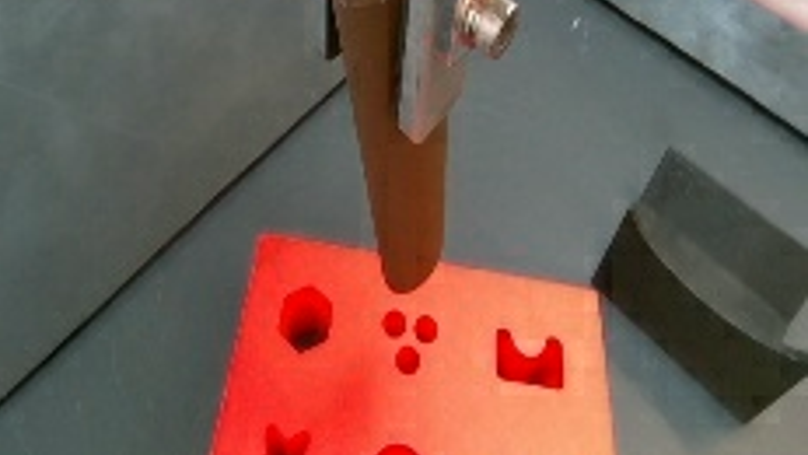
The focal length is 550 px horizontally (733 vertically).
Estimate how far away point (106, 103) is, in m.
0.401
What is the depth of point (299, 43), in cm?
48.6
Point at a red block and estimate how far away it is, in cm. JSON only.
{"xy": [466, 411], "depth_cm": 32.3}
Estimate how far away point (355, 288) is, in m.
0.361
